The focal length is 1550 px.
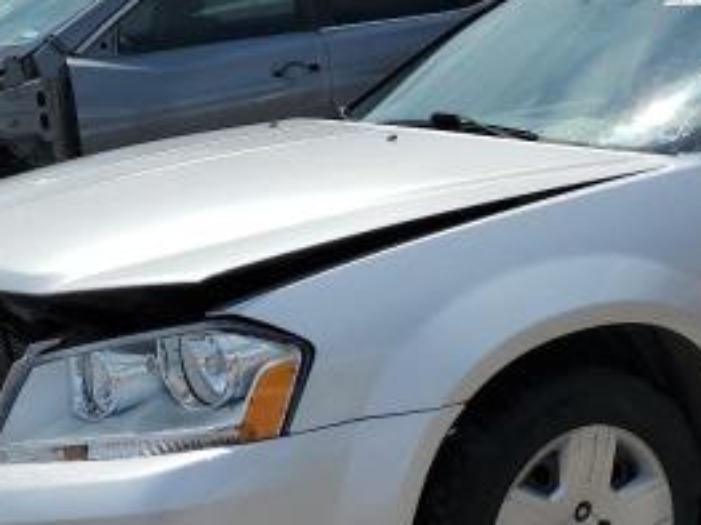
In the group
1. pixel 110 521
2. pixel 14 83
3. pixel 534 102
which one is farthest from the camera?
pixel 14 83

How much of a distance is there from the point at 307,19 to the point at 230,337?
463cm

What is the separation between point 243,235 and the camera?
2992mm

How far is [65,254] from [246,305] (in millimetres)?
427

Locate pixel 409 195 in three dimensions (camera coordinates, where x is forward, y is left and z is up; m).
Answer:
(3.16, -0.12, 0.14)

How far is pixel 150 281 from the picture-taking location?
2856mm

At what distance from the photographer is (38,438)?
2.84m

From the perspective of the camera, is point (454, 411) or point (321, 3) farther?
point (321, 3)

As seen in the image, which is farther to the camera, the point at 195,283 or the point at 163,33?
the point at 163,33

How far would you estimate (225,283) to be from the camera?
2.87 meters

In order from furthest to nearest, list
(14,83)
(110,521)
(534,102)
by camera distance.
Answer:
(14,83) → (534,102) → (110,521)

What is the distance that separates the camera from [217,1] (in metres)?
7.08

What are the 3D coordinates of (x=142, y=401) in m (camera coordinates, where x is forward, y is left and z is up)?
(2.81, 0.37, -0.25)

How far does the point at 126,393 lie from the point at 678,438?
1155mm

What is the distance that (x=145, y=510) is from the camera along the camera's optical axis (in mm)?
2665

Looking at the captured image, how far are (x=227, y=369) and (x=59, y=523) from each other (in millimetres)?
383

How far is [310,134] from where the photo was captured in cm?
409

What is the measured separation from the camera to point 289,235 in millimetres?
2965

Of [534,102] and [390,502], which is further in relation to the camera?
[534,102]

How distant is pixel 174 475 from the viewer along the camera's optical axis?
2677 mm

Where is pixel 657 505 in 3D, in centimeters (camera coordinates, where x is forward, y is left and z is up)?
(319, -64, -51)

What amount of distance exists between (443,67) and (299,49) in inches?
111

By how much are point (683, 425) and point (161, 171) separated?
135cm
